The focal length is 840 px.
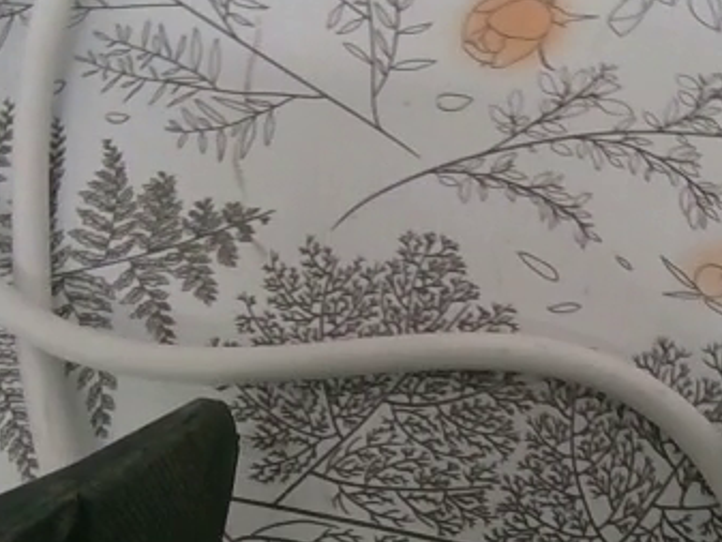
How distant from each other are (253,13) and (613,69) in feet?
0.26

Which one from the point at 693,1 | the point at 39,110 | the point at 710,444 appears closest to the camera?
the point at 710,444

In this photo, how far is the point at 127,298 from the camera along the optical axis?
17.9 cm

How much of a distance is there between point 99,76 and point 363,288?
0.08 m

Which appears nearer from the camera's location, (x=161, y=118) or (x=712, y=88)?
(x=712, y=88)

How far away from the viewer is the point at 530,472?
0.498 ft

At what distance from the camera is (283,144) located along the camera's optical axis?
0.18m

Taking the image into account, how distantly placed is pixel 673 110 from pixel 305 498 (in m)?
0.10

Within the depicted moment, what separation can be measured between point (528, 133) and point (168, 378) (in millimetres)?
85

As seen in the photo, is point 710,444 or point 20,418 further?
point 20,418

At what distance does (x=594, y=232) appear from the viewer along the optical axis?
161 mm

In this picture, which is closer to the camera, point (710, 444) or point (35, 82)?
point (710, 444)

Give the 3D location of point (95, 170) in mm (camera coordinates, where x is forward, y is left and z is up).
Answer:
(188, 55, 21)

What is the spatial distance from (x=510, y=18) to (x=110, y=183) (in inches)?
3.58

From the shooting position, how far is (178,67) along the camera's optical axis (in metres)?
0.19

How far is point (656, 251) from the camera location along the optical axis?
157 mm

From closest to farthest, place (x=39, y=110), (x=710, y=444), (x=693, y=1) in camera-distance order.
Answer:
(x=710, y=444)
(x=693, y=1)
(x=39, y=110)

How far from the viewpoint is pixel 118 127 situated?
18.9 centimetres

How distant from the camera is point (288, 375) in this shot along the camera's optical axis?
0.16 m

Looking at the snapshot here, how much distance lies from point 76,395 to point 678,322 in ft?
0.39

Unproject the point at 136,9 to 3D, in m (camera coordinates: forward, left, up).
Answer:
(0.196, 0.049, 0.057)

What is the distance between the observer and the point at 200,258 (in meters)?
0.18

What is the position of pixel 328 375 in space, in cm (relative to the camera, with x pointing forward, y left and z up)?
(16.3, 0.6, -2.0)
